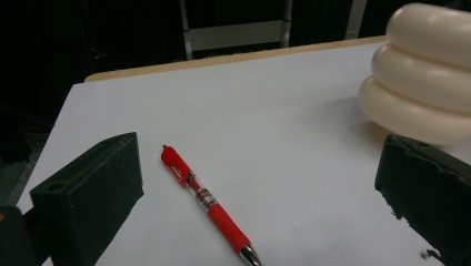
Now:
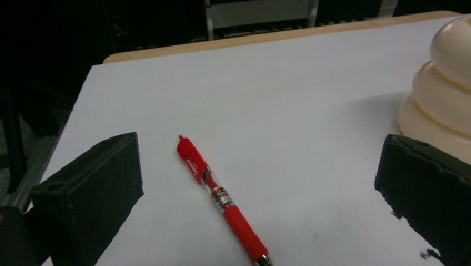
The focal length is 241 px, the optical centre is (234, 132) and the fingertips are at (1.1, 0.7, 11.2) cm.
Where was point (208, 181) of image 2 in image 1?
[192, 184]
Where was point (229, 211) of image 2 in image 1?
[213, 208]
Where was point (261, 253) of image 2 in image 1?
[244, 243]
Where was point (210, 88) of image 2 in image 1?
[191, 102]
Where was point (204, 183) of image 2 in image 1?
[189, 186]
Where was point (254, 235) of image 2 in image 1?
[237, 228]
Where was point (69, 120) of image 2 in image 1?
[50, 135]
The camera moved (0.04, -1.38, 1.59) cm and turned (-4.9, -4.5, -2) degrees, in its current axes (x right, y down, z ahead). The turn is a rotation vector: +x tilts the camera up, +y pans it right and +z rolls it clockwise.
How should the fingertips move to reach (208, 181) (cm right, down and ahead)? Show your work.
Match in image 1: (192, 184)
Lens distortion: small
Corrected for the turn = (192, 184) rotated by (4.9, 4.5, 2) degrees = (210, 161)
Disparity in y = 161 − 181 = -20 px
Pixels from centre = 161 − 132 = 29 px
Depth = (focal length × move down − pixels from centre × move ahead) / disparity = (241 × (-1.38) − 29 × 1.59) / (-20) = (-332.58 − 46.11) / (-20) = -378.69 / (-20) = 18.9 cm
Right of the camera = (x − centre x) × depth / focal length = (208 − 234) × 18.9 / 241 = -2.0 cm
Down from the camera = (y − centre y) × depth / focal length = (181 − 132) × 18.9 / 241 = 3.8 cm
From the fingertips = (right, down, depth) − fingertips = (-2.0, 3.8, 18.9) − (1.1, 0.7, 11.2) = (-3.1, 3.1, 7.7) cm
Is that point where the fingertips would close? no
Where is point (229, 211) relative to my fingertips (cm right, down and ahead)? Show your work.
Match in image 1: (213, 208)
Lens distortion: small
Corrected for the turn = (213, 208) rotated by (4.9, 4.5, 2) degrees = (230, 185)
Disparity in y = 185 − 211 = -26 px
Pixels from centre = 185 − 132 = 53 px
Depth = (focal length × move down − pixels from centre × move ahead) / disparity = (241 × (-1.38) − 53 × 1.59) / (-26) = (-332.58 − 84.27) / (-26) = -416.85 / (-26) = 16.0 cm
Right of the camera = (x − centre x) × depth / focal length = (229 − 234) × 16.0 / 241 = -0.3 cm
Down from the camera = (y − centre y) × depth / focal length = (211 − 132) × 16.0 / 241 = 5.2 cm
From the fingertips = (right, down, depth) − fingertips = (-0.3, 5.2, 16.0) − (1.1, 0.7, 11.2) = (-1.4, 4.5, 4.8) cm
Is that point where the fingertips would close? no
